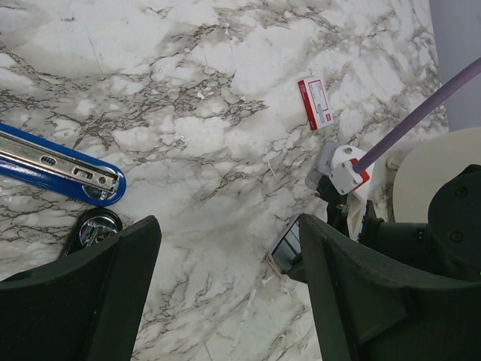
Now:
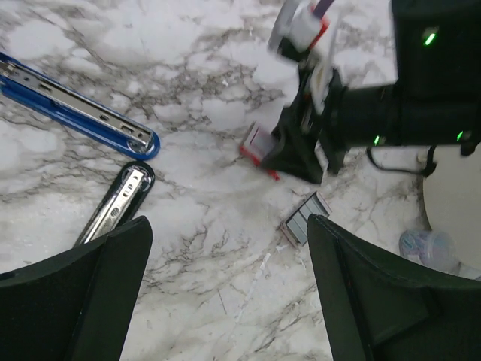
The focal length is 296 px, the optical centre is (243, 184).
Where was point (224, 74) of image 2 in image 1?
[198, 84]
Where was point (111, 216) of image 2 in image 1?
hidden
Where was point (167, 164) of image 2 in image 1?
[136, 206]
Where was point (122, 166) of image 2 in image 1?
[78, 217]
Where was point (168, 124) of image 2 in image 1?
[134, 154]
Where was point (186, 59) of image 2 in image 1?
[151, 67]
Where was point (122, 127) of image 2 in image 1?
[76, 171]
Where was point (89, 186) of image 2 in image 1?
[32, 251]
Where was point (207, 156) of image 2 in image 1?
[183, 189]
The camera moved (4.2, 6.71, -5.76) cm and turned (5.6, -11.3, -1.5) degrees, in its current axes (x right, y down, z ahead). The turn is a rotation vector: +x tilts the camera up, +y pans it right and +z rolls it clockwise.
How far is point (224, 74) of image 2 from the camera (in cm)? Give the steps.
Same point in image 1: (198, 84)
Lens distortion: small
Without the rotation = (198, 84) rotated by (-5.6, 11.3, 1.5) degrees = (259, 116)
Disparity in y = 116 - 74 = 42 px
Pixels from centre = 116 - 184 = -68 px
Depth = (focal length * move down - pixels from centre * move ahead) / disparity = (296 * 6.71 - (-68) * (-5.76)) / 42 = (1986.16 - 391.68) / 42 = 1594.48 / 42 = 38.0 cm
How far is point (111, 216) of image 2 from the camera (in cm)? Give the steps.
Same point in image 1: hidden, so can't triangulate
Estimated depth: about 28.8 cm
